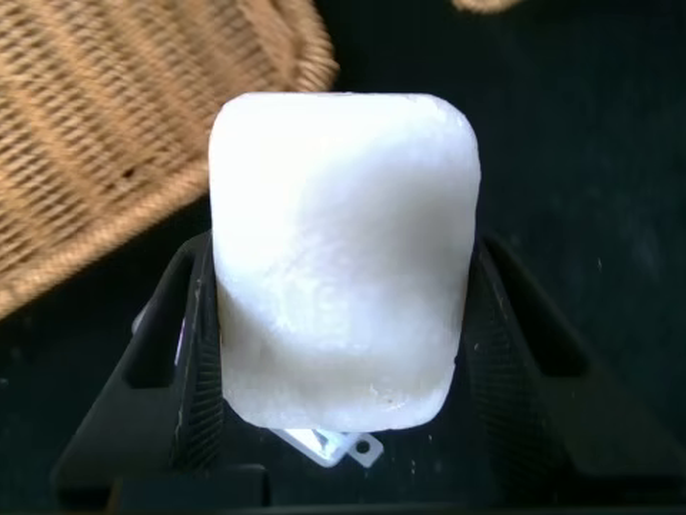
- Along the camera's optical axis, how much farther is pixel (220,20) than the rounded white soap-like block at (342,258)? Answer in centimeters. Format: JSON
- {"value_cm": 9.7}
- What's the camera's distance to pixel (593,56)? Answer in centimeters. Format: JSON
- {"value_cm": 25.2}
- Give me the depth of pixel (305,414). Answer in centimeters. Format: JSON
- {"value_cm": 11.8}
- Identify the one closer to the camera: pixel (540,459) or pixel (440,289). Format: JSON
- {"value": "pixel (540,459)"}
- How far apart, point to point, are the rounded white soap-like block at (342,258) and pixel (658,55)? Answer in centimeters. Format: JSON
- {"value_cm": 25.0}
